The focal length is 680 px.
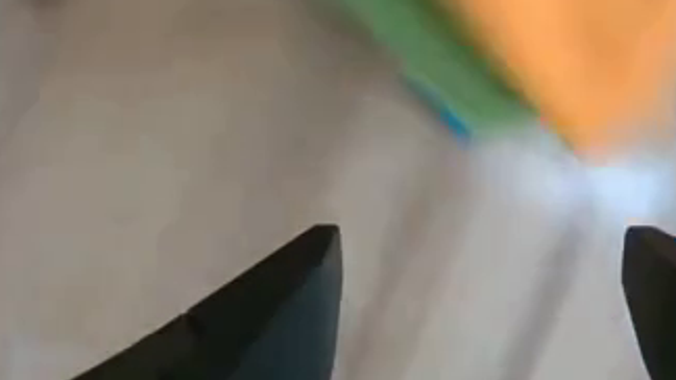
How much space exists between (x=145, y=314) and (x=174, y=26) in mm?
78

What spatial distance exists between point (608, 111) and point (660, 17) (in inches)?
1.18

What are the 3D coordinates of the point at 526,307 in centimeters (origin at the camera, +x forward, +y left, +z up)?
(27.5, -7.8, -4.8)

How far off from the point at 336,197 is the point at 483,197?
0.198 ft

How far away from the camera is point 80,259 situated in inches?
7.24

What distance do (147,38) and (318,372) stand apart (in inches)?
4.30

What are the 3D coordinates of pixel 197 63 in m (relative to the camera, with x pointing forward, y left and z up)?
(0.181, 0.036, 0.033)

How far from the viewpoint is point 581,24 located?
0.162m

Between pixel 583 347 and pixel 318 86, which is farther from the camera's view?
pixel 583 347

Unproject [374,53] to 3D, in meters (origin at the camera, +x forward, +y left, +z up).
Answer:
(0.204, -0.012, 0.041)

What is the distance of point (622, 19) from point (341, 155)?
9.1 centimetres

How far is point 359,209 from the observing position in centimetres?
22.0

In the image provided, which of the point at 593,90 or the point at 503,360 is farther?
the point at 503,360

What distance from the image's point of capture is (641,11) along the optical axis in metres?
0.169

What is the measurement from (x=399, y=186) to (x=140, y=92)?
87 mm

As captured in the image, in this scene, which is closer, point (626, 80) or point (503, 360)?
point (626, 80)

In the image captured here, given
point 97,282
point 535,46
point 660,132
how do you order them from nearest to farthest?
1. point 535,46
2. point 97,282
3. point 660,132

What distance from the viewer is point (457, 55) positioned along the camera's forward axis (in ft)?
0.566

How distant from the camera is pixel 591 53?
16.7 centimetres

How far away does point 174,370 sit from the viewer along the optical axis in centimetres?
6.7

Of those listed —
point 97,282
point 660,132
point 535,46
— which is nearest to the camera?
point 535,46

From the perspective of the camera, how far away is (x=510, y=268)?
0.860 feet

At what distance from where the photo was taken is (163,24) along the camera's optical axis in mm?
174
